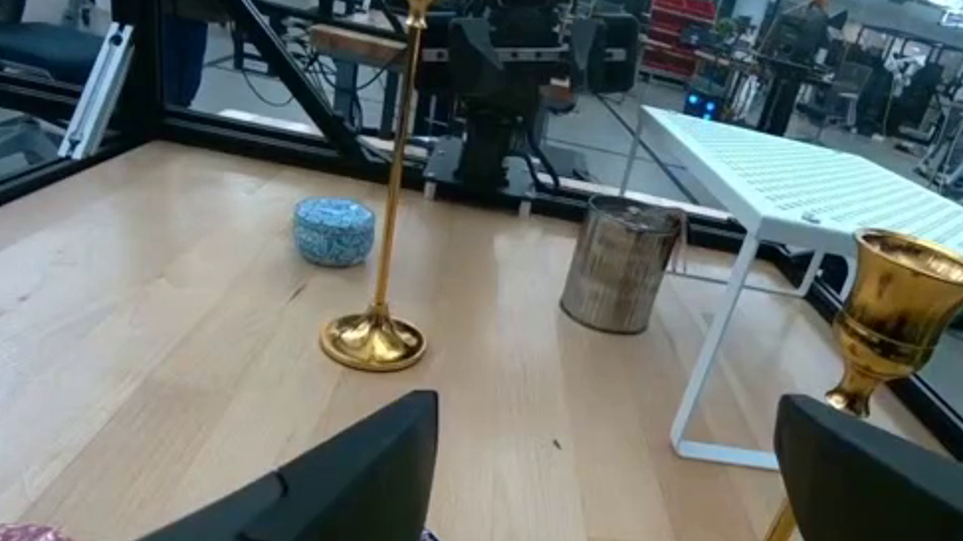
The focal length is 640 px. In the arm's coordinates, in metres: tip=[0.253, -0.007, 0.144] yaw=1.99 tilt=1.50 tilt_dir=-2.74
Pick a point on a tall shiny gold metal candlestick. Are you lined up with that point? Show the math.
Tall shiny gold metal candlestick: pixel (369, 341)
Where the gripper would land if it went straight down: below the picture
Gap right in the picture ≈ -0.097 m
Gap up in the picture ≈ 0.266 m
Picture right, in the arm's axes = (cos(yaw), sin(yaw)) = (cos(1.99), sin(1.99)) = (-0.407, 0.913)
Picture up, in the arm's axes = (-sin(yaw), cos(yaw)) = (-0.913, -0.407)
Move = gap right * picture right + gap up * picture up = -0.097 * (-0.407, 0.913) + 0.266 * (-0.913, -0.407) = (-0.203, -0.197) m
Goal = tip + move = (0.253, -0.007) + (-0.203, -0.197) = (0.050, -0.204) m
Distance to move = sqrt((-0.203)^2 + (-0.197)^2) = 0.283 m
Lined up (within 0.02 m)? 0.283 >= 0.02, so no
